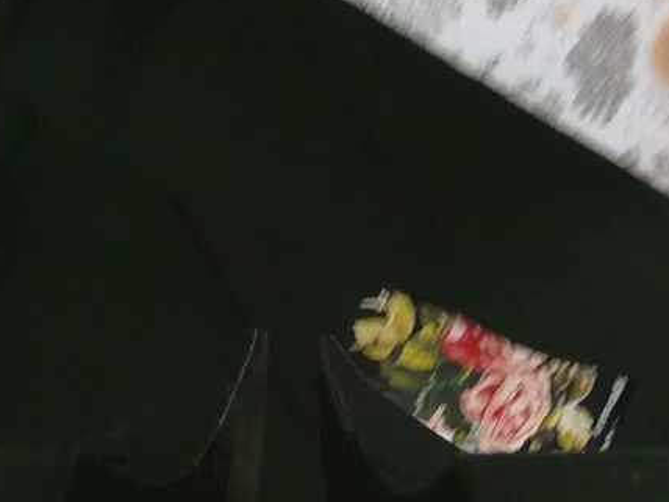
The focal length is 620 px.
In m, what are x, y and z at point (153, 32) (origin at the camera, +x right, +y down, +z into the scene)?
(-0.070, -0.085, 0.236)

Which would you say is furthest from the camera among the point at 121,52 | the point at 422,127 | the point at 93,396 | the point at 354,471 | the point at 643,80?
the point at 643,80

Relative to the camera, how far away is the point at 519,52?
0.328 metres

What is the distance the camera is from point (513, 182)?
341 mm

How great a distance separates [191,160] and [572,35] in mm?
224

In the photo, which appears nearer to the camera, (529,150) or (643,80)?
(529,150)

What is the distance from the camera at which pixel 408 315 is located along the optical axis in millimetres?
329

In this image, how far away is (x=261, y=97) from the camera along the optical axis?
0.854 feet

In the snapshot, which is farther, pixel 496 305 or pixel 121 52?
pixel 496 305

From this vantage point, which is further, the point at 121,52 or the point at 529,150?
the point at 529,150

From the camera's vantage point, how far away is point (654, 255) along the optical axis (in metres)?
0.406

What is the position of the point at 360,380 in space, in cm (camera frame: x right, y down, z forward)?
(0.4, 2.3, 10.8)

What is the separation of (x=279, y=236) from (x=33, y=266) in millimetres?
104

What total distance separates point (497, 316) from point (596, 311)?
0.078 meters

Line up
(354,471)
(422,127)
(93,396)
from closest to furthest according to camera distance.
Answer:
1. (354,471)
2. (93,396)
3. (422,127)

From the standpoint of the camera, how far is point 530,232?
0.352 m

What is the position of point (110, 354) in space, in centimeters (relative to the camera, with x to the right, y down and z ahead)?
(-9.6, 4.4, 25.4)

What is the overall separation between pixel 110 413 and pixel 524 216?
0.239 metres

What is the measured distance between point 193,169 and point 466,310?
0.175 metres

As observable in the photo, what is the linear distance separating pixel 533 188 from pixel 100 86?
233 mm

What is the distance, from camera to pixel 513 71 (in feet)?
1.081

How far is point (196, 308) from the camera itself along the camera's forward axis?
0.881ft

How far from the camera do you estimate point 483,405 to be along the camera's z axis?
0.374 meters
